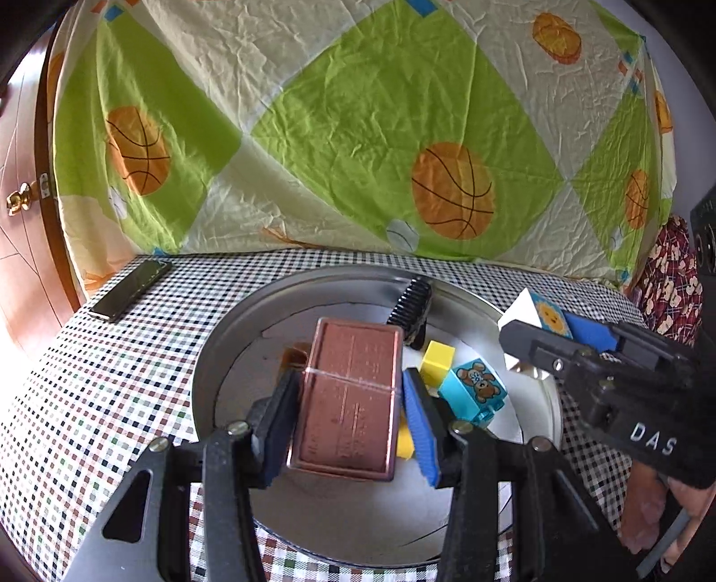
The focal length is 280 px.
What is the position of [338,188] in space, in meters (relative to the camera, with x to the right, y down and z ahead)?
(-0.028, -0.155, 0.393)

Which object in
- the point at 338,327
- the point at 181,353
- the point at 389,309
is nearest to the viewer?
the point at 338,327

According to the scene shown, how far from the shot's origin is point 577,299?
1.399 ft

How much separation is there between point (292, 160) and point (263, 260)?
16.7 cm

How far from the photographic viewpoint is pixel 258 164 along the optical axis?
0.363 metres

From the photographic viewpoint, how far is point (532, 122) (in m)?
0.324

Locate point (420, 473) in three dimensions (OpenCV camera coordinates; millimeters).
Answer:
(46, 131, 163)

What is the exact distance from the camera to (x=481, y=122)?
1.080 feet

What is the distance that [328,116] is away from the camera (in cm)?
31.8

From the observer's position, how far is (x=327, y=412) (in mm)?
103

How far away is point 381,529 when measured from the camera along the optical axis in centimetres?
12.5

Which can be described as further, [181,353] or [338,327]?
[181,353]

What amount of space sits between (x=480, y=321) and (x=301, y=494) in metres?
0.229

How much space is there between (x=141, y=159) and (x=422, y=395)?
0.490 meters

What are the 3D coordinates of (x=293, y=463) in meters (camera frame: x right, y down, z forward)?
(-0.024, 0.066, 0.087)

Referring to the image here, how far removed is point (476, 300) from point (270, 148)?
13.42 inches

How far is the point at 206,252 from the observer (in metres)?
0.409

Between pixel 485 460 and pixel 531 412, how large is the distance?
0.176 meters

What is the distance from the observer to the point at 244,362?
0.224 metres

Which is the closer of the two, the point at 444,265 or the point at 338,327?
the point at 338,327

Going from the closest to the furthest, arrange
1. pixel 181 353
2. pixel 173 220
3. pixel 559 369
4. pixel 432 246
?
pixel 559 369 → pixel 181 353 → pixel 173 220 → pixel 432 246

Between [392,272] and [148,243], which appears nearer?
[392,272]

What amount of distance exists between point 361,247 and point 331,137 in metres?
0.196
